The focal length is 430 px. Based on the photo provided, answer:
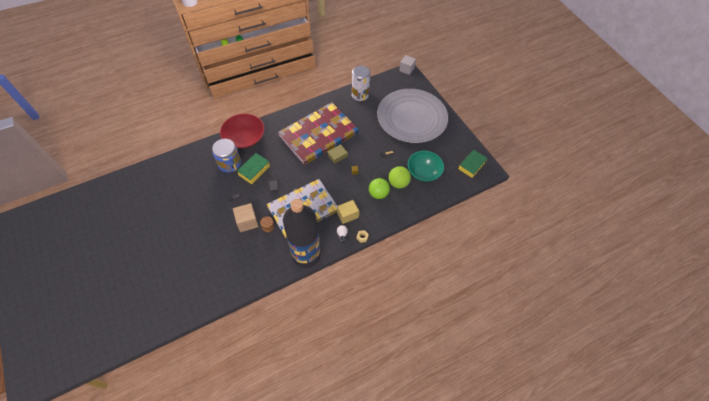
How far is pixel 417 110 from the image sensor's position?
163.5cm

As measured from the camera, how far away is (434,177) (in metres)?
1.472

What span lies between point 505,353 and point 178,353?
57.69 inches

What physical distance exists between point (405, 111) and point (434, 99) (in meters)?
0.121

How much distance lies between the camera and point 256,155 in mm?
1484

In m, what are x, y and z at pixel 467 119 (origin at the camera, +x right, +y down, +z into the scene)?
(0.695, -0.495, 2.661)

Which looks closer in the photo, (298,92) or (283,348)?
(283,348)

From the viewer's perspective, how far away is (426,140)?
1544mm

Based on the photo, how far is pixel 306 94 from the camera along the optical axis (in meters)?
2.739

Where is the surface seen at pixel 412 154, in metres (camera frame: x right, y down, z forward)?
(0.199, -0.156, 1.483)

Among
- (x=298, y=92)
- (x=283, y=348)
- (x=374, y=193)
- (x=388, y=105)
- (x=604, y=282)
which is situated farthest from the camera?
(x=298, y=92)

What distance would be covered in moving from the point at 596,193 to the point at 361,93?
5.173 ft

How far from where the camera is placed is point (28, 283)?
1.268 m

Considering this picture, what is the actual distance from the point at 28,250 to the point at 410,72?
1448 mm

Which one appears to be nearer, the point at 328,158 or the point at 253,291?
the point at 253,291

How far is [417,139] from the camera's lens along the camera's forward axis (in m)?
1.553

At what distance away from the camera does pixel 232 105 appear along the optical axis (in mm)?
2681
